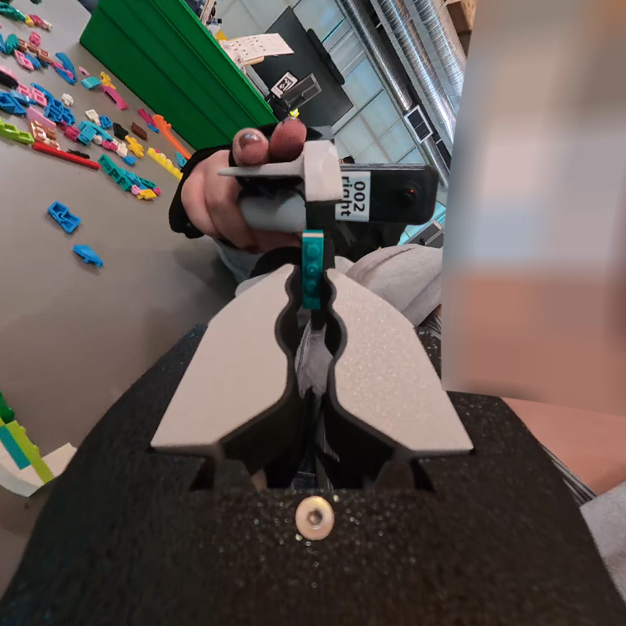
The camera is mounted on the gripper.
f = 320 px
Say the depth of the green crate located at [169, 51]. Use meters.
0.403 meters, roughly.
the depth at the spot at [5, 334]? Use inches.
About 5.2 inches.
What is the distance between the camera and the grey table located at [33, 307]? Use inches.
Roughly 5.8 inches from the viewpoint.
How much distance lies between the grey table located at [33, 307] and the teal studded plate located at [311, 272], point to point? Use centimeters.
They're about 13.2 centimeters apart.
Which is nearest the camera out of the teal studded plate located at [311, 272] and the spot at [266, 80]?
The teal studded plate located at [311, 272] is closer.
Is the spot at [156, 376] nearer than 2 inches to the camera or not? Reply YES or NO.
NO
